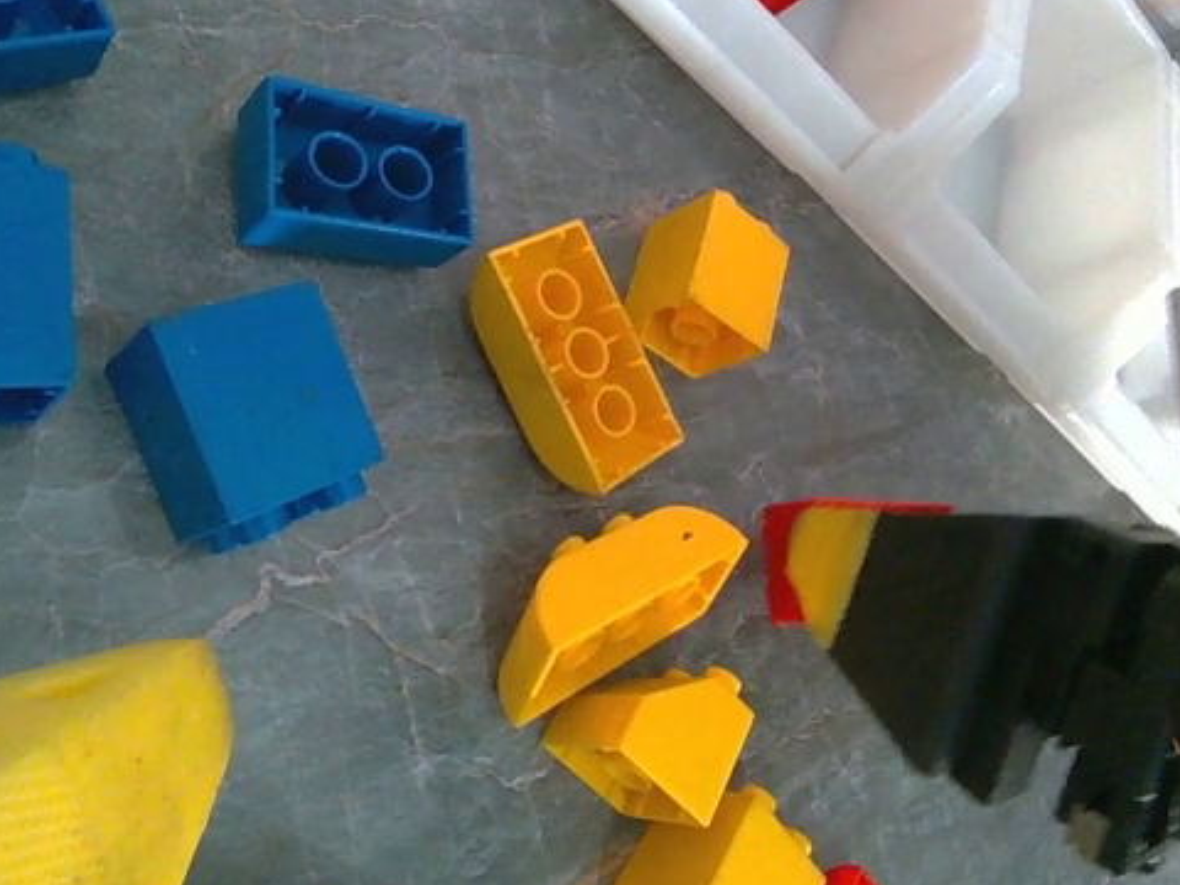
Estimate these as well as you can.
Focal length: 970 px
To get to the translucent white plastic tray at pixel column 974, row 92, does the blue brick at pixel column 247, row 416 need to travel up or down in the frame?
up
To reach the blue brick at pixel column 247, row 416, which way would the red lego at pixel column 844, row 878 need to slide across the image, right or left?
left
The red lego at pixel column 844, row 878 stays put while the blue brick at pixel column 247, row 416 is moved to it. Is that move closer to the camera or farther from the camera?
farther
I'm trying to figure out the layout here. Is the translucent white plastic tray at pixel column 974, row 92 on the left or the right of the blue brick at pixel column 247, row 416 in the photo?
right
